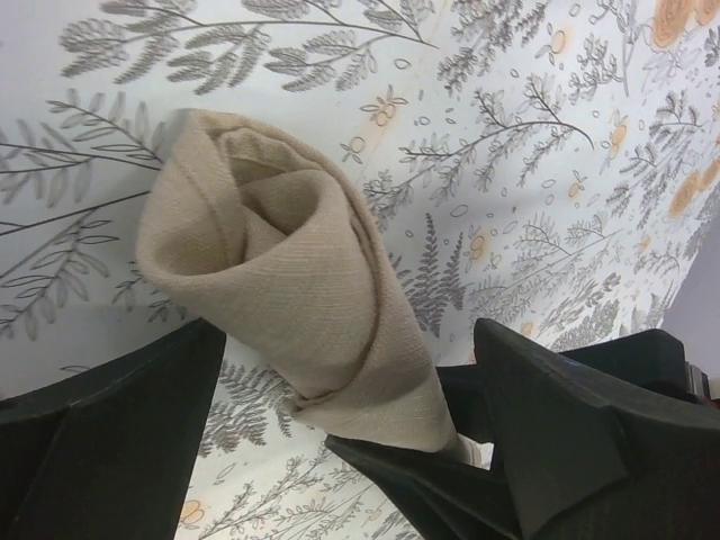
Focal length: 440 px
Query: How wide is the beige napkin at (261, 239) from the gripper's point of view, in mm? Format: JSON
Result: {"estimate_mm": 46}
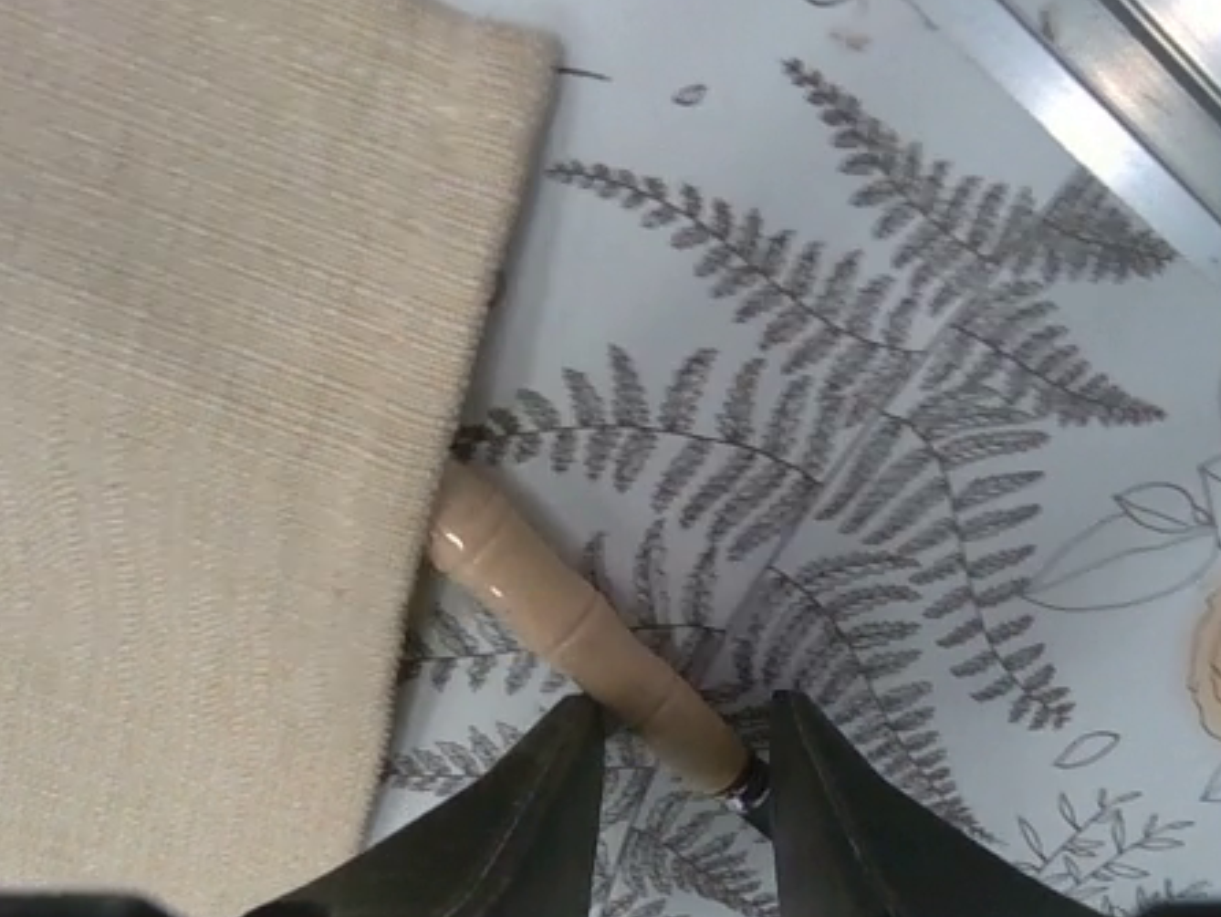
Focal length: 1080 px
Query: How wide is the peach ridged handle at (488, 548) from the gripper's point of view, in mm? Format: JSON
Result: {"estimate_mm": 11}
